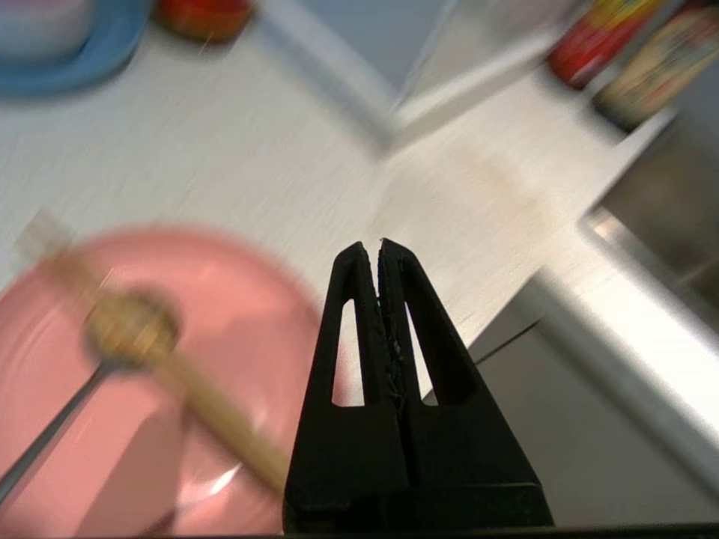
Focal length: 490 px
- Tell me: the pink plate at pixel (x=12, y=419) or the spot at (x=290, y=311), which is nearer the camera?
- The pink plate at pixel (x=12, y=419).
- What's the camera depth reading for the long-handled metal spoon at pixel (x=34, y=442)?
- About 253 mm.
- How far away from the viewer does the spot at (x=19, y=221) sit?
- About 340 mm.
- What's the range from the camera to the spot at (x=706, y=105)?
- About 777 mm.
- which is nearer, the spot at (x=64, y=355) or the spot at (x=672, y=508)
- The spot at (x=64, y=355).
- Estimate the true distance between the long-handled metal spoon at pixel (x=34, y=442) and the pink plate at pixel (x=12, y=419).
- About 20 mm.
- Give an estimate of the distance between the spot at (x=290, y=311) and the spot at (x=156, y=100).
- About 252 mm.
